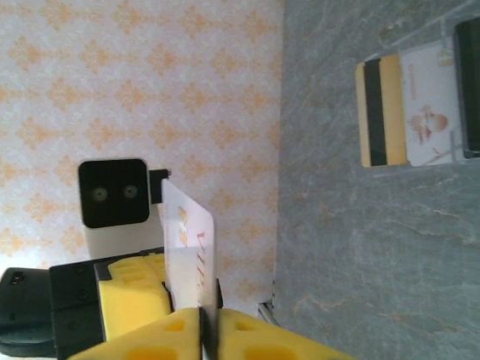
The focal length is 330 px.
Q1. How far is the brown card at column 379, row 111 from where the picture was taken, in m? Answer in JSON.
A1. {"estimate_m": 0.268}

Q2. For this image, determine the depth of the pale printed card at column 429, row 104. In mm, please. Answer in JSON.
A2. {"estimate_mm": 237}

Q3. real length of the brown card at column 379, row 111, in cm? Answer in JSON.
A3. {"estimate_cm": 8.6}

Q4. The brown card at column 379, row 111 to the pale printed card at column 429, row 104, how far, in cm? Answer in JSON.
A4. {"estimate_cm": 3.8}

